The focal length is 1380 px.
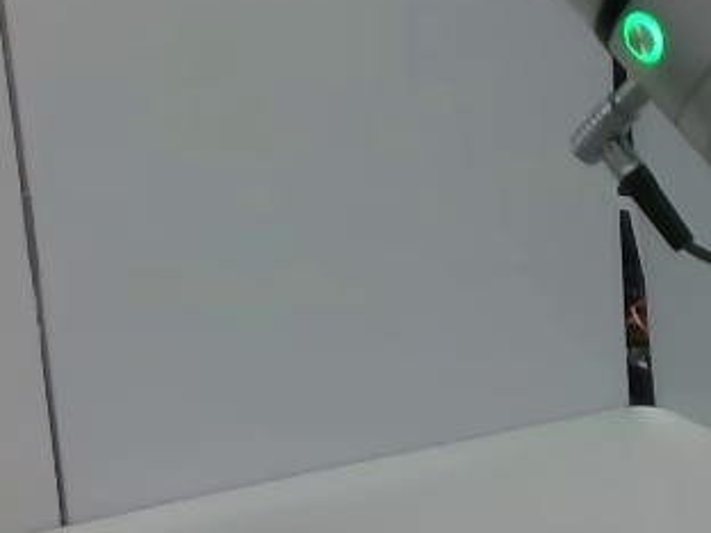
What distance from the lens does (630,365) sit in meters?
0.995

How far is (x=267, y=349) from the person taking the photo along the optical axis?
0.893 meters

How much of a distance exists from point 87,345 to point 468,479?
0.251m

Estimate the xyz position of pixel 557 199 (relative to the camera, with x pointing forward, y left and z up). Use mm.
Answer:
(949, -140, 46)

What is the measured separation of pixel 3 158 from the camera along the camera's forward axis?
2.680 ft

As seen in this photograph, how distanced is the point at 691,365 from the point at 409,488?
0.727 feet

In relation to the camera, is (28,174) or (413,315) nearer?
(28,174)

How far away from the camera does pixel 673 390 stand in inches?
38.44

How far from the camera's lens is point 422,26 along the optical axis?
0.892m

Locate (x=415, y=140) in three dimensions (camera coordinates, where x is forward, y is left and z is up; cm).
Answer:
(90.4, -4.0, 8.3)

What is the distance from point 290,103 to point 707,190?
275 millimetres

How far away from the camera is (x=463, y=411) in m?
0.951

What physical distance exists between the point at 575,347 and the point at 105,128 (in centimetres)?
36.4

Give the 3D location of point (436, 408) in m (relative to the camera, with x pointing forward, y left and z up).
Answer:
(0.944, -0.055, -0.097)

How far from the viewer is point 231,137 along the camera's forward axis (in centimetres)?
86.0

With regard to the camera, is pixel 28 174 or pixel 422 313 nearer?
pixel 28 174

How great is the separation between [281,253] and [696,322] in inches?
11.24

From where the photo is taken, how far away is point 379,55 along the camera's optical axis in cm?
88.5

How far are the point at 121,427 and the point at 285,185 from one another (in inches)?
7.09

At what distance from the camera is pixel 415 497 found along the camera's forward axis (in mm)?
856
